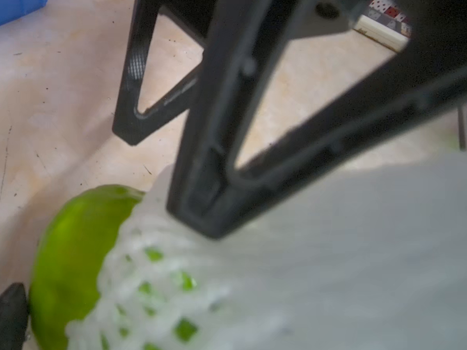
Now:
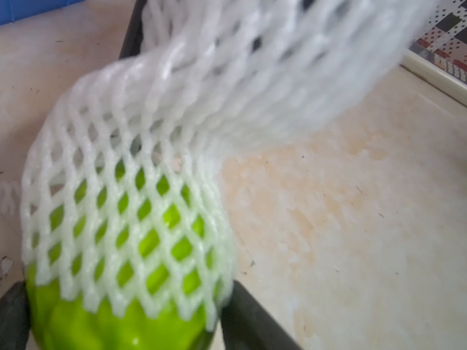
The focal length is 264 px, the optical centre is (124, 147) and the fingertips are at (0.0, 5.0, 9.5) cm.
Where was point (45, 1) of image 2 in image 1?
[0, 14]
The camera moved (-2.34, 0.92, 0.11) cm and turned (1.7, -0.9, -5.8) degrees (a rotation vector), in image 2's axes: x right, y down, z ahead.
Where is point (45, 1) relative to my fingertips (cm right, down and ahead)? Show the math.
Match in image 1: (0, 14)
Lens distortion: small
Without the rotation = (0, 14) rotated by (-1.7, 0.9, 5.8) degrees = (20, 13)
Parallax in x = 20 - 45 = -25 px
Pixels from centre = 20 - 124 = -104 px
Depth = (focal length * move right - pixels from centre * move ahead) / parallax = (264 * (-2.34) - (-104) * 0.11) / (-25) = (-617.76 - (-11.44)) / (-25) = -606.32 / (-25) = 24.3 cm
Right of the camera ~ -7.3 cm
Down from the camera ~ -12.6 cm
From the fingertips = (right, down, depth) - fingertips = (-7.3, -12.6, 24.3) - (0.0, 5.0, 9.5) = (-7.3, -17.6, 14.8) cm
Between the fingers? no
